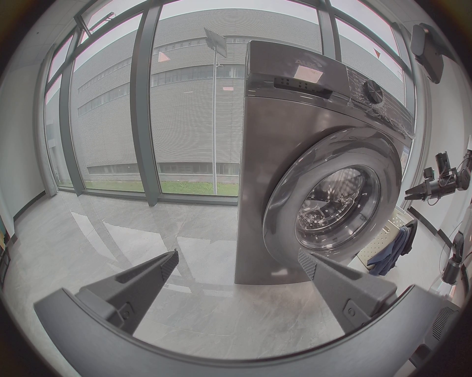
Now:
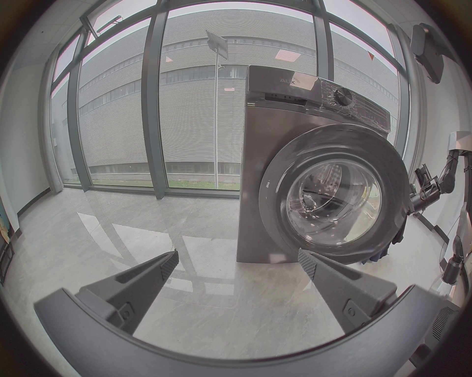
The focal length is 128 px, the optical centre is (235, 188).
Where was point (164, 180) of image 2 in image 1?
[157, 185]
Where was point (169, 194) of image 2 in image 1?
[163, 200]
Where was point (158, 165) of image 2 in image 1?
[150, 170]
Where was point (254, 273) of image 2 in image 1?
[255, 295]
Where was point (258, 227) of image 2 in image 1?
[260, 252]
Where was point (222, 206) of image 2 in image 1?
[220, 214]
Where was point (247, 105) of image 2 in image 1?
[248, 97]
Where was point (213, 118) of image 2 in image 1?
[211, 118]
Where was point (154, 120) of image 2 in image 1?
[144, 120]
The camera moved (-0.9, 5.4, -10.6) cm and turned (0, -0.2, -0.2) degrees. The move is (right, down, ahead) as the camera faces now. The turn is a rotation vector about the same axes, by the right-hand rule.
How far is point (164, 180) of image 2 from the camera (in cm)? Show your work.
In image 1: (157, 185)
Lens distortion: too large to triangulate
Depth by eye: about 121.6 cm
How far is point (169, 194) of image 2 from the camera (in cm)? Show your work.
In image 1: (163, 200)
Lens distortion: too large to triangulate
Depth by eye: about 123.3 cm
